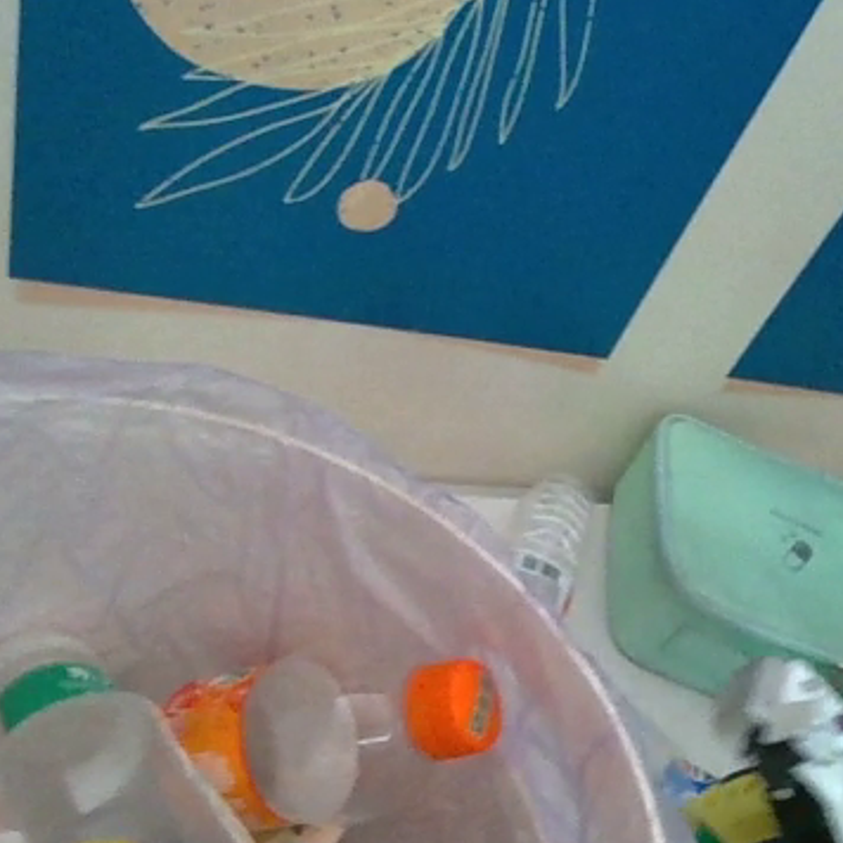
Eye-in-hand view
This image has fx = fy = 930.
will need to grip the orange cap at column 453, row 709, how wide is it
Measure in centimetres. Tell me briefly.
I'd put it at 3.0 centimetres.
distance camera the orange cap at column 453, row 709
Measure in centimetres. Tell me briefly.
Depth: 28.5 centimetres.
